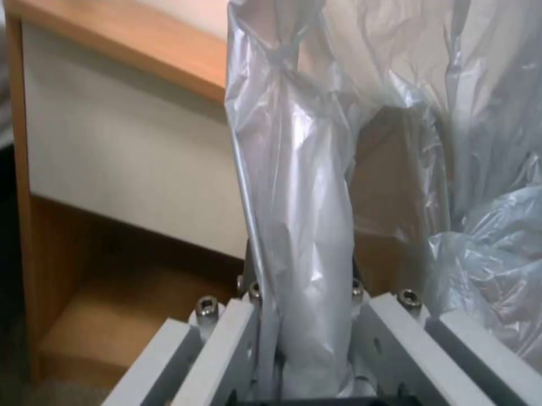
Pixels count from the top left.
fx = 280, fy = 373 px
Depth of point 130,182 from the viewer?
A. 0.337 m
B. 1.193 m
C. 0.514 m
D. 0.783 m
A
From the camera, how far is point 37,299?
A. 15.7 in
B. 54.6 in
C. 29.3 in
A
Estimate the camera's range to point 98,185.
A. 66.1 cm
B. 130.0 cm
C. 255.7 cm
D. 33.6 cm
D
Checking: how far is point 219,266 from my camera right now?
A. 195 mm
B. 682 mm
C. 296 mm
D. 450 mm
B
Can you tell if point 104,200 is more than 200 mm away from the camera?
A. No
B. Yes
B
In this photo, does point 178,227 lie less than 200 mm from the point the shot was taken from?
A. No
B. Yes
A
